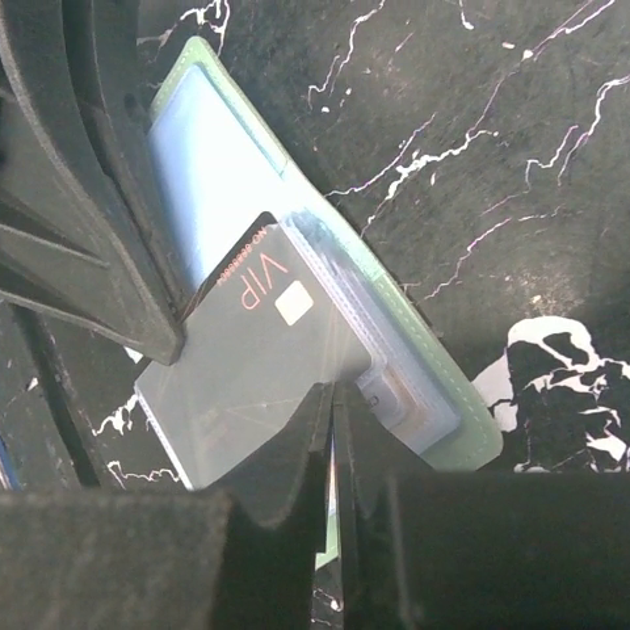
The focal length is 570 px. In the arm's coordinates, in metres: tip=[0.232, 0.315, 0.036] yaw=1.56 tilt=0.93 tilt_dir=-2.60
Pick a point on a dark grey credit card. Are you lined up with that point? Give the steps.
Dark grey credit card: at (272, 341)
Spot straight below the gripper: (380, 376)
Offset right in the picture ≈ -0.025 m
Offset up in the picture ≈ 0.012 m
Picture right, in the arm's axes = (cos(yaw), sin(yaw)) = (cos(1.56), sin(1.56)) = (0.011, 1.000)
Picture up, in the arm's axes = (-sin(yaw), cos(yaw)) = (-1.000, 0.011)
Move = offset right × picture right + offset up × picture up = -0.025 × (0.011, 1.000) + 0.012 × (-1.000, 0.011) = (-0.012, -0.025) m
Goal = tip + move = (0.232, 0.315) + (-0.012, -0.025) = (0.220, 0.290) m
Length of the move = √((-0.012)² + (-0.025)²) = 0.028 m
Lined up (within 0.02 m)? 0.028 ≥ 0.02, so no
